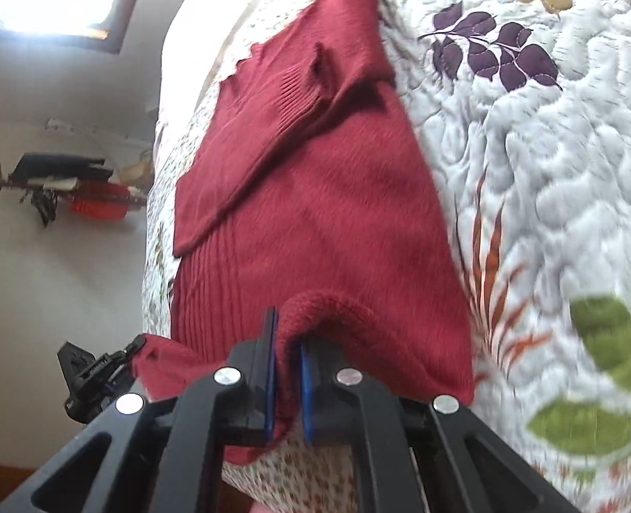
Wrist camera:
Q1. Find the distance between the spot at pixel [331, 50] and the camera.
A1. Around 23.3 cm.

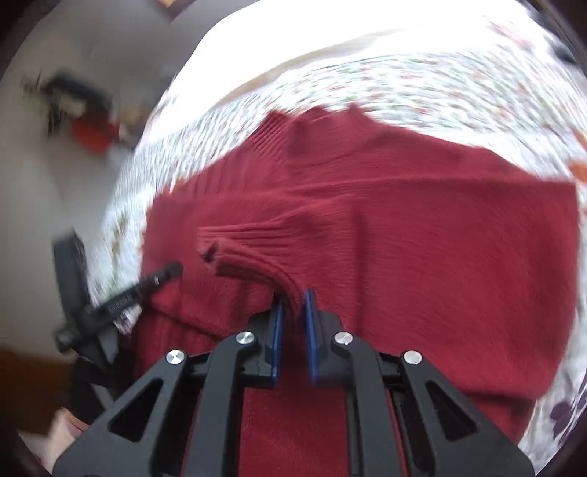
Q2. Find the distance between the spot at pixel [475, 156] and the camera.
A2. Around 12.7 cm.

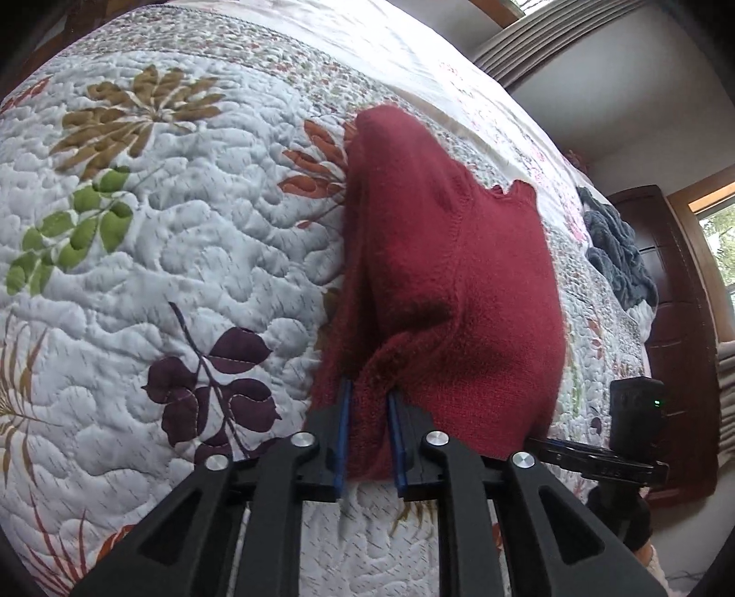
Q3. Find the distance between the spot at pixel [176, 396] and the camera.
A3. Around 8.8 cm.

